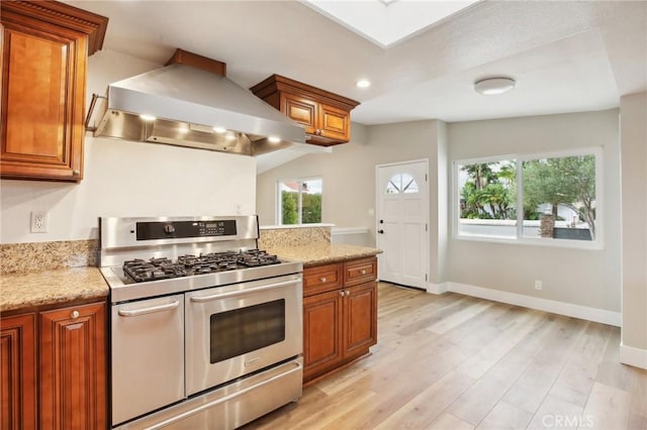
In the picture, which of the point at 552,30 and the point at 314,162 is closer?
the point at 552,30

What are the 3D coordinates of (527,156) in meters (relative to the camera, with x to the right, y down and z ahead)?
(2.67, -0.76, 4.20)

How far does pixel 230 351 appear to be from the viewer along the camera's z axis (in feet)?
6.04

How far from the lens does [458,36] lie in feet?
6.41

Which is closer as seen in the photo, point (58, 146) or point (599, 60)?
point (58, 146)

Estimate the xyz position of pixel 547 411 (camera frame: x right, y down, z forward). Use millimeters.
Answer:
(1426, 1252, 2043)

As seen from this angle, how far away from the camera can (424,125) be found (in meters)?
4.82

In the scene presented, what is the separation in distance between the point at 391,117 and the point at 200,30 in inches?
133

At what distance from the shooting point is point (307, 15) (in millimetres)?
1742

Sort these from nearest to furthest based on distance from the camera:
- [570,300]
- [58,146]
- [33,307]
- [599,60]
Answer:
1. [33,307]
2. [58,146]
3. [599,60]
4. [570,300]

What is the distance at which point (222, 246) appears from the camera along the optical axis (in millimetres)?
2457

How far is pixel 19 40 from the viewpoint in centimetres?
160

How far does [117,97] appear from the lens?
1517mm

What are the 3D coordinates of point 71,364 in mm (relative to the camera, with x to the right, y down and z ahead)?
(-1118, 666, 1423)

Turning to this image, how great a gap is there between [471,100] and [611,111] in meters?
1.51

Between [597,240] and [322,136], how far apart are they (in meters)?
3.41

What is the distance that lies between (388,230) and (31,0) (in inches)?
186

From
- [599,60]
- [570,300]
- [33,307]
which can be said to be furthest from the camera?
[570,300]

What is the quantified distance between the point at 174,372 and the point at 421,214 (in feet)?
13.4

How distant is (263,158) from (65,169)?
12.0 ft

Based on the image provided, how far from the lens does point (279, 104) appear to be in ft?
8.59

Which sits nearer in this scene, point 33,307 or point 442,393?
point 33,307

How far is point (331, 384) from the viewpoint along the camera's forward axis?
92.7 inches
